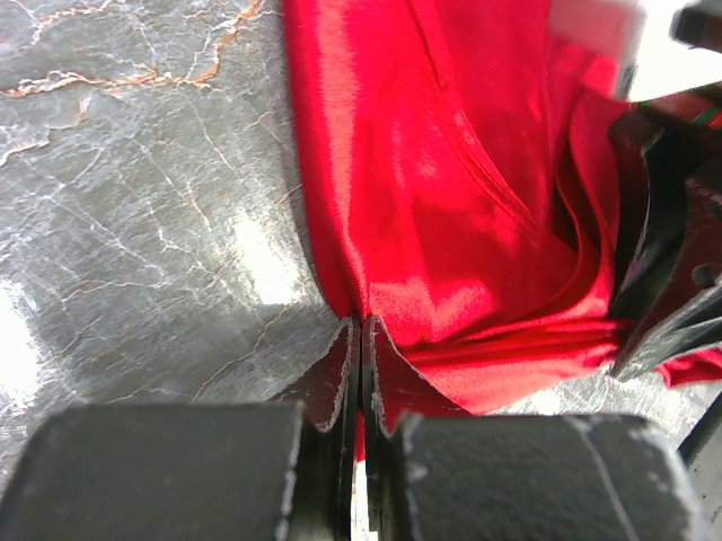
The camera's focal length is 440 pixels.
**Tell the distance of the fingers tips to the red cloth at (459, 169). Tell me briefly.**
Something like 0.072 m.

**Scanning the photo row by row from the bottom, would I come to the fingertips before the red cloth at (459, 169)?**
Yes.

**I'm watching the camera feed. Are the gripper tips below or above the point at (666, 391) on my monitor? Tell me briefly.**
The gripper tips appear above the point at (666, 391) in the picture.

